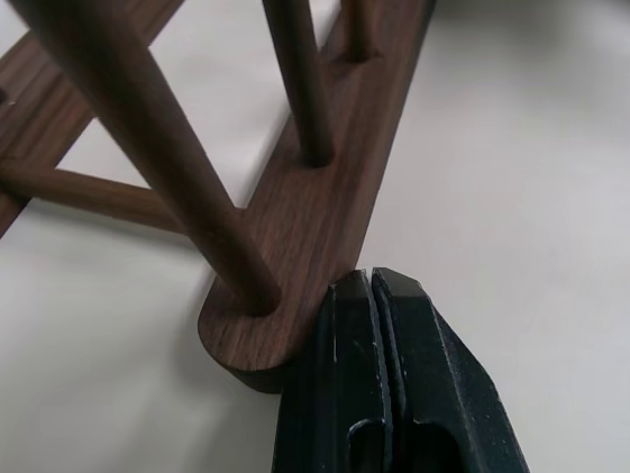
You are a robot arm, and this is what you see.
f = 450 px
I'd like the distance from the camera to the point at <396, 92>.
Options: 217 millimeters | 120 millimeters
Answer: 120 millimeters
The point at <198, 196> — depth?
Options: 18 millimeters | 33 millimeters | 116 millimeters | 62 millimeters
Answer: 62 millimeters
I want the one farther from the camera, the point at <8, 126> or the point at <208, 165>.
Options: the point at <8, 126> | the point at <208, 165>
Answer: the point at <8, 126>
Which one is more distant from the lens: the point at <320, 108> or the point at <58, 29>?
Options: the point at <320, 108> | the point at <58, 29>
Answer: the point at <320, 108>
